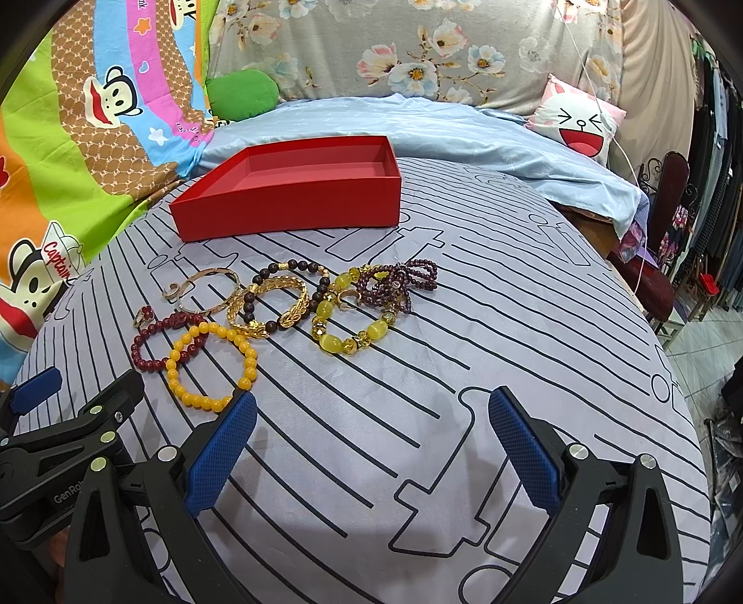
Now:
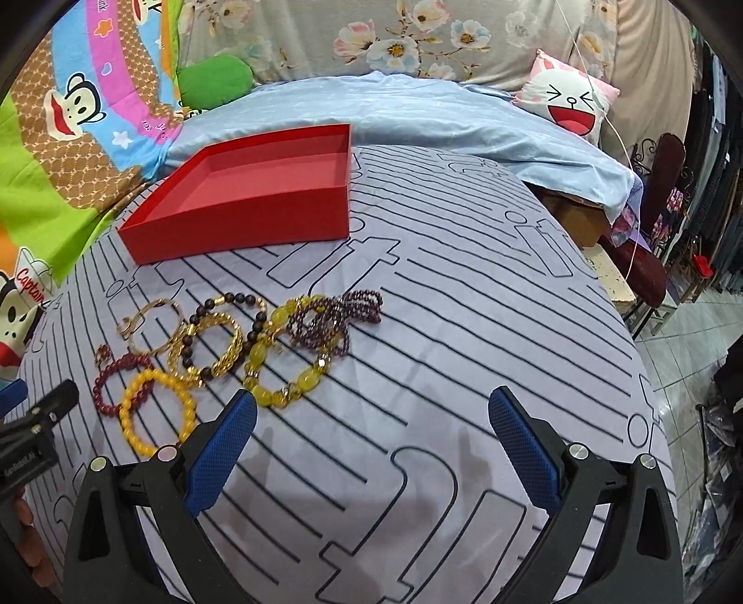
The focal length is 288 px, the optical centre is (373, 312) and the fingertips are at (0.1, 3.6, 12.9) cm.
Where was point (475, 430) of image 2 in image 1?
[529, 375]
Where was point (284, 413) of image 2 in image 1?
[353, 359]
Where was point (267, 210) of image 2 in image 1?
[327, 194]
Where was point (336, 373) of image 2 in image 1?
[401, 327]
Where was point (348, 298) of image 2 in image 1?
[411, 264]
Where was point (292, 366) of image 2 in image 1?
[358, 321]
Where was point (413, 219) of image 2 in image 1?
[452, 215]
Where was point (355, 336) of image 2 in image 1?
[415, 299]
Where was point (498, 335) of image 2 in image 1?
[536, 304]
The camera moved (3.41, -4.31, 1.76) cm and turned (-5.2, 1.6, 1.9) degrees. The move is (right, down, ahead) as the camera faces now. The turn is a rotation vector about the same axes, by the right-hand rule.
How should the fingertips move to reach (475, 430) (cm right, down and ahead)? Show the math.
In image 1: (529, 375)
Lens distortion: noticeable, but triangulation still works here
Corrected for the turn = (529, 375) rotated by (5.2, -1.6, -1.9) degrees = (518, 342)
Shift in y = 342 - 430 = -88 px
Pixels from centre = 342 - 312 = 30 px
Depth = (focal length * move down - pixels from centre * move ahead) / shift = (288 * (-4.31) - 30 * 1.76) / (-88) = (-1241.28 - 52.8) / (-88) = -1294.08 / (-88) = 14.7 cm
Right of the camera ≈ 5.8 cm
Down from the camera ≈ 6.7 cm
From the fingertips = (right, down, depth) - fingertips = (5.8, 6.7, 14.7) - (0.1, 3.6, 12.9) = (5.7, 3.1, 1.8) cm
Between the fingers? no
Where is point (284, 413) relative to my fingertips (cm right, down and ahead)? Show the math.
In image 1: (353, 359)
Lens distortion: too large to triangulate
Depth by eye ≈ 14.8 cm
Right of the camera ≈ -5.0 cm
Down from the camera ≈ 5.6 cm
From the fingertips = (right, down, depth) - fingertips = (-5.0, 5.6, 14.8) - (0.1, 3.6, 12.9) = (-5.1, 2.0, 1.9) cm
Between the fingers? no
